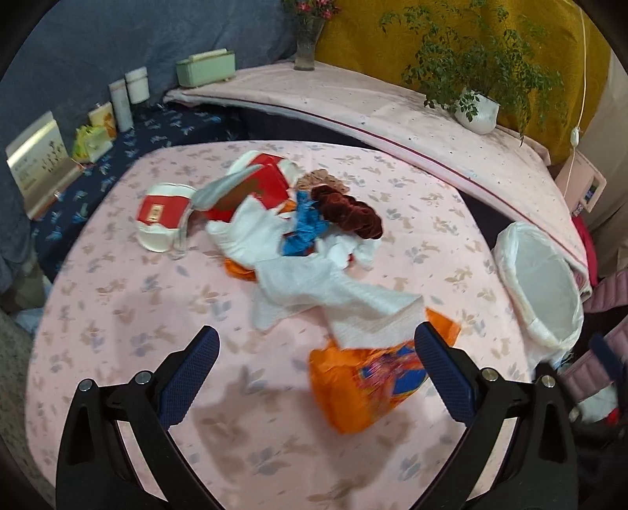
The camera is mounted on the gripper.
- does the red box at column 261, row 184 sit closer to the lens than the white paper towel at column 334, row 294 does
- no
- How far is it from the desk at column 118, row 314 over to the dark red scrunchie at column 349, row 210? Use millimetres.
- 277 mm
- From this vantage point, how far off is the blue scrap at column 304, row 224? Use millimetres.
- 251 mm
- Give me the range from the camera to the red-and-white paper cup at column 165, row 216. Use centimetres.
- 25.5 cm
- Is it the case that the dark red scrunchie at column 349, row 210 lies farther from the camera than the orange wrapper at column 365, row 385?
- yes
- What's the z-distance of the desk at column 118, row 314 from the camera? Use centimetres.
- 19.9 cm
